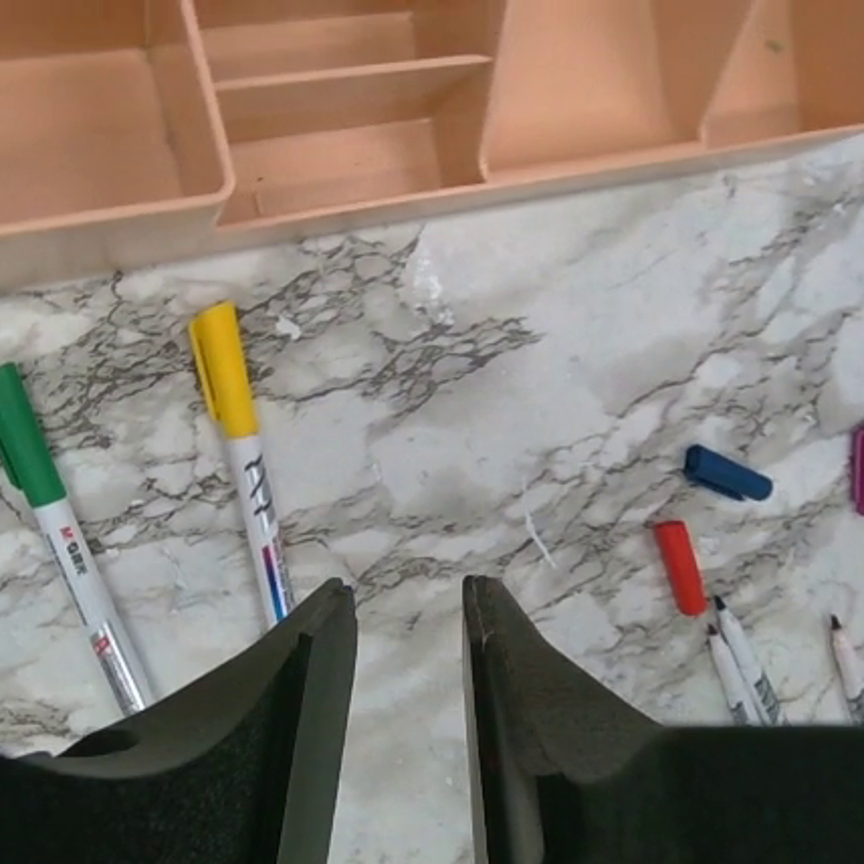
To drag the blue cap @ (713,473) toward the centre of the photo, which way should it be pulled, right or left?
left
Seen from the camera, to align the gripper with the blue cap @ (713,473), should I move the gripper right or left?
right
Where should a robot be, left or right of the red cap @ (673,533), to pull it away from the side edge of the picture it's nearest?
left
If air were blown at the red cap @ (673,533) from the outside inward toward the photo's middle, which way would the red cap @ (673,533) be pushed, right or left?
left
